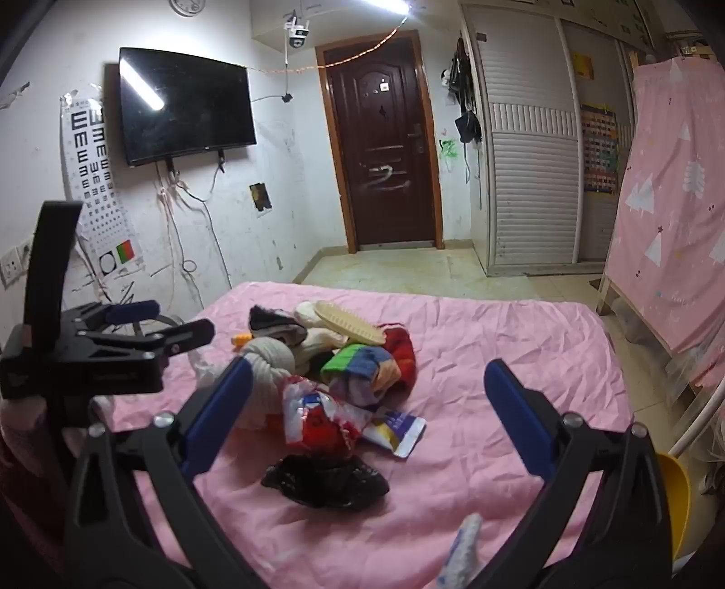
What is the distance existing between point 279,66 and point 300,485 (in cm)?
260.3

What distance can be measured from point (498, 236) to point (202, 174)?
1858mm

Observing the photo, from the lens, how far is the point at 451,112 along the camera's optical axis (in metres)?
1.908

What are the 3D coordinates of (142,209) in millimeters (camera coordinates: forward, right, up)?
(810, -896, 303)

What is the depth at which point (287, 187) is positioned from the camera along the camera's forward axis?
209.0 cm

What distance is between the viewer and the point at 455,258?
226.9 centimetres

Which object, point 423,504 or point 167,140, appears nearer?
point 423,504

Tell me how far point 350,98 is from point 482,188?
4.540 ft

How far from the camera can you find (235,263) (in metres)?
1.456

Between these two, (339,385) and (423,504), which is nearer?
(423,504)

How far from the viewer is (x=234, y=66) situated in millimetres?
1135

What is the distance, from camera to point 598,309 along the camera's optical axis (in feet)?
4.221

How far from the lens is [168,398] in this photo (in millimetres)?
233

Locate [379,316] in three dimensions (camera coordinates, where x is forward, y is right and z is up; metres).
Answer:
(0.341, 0.015, -0.038)

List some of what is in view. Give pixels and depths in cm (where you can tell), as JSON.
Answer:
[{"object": "crumpled black plastic bag", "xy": [326, 481], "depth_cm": 13.0}, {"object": "yellow bin", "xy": [675, 498]}]

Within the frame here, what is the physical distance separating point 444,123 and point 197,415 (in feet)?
8.063

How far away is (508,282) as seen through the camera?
5.941 ft

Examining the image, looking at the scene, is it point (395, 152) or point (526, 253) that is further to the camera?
point (395, 152)
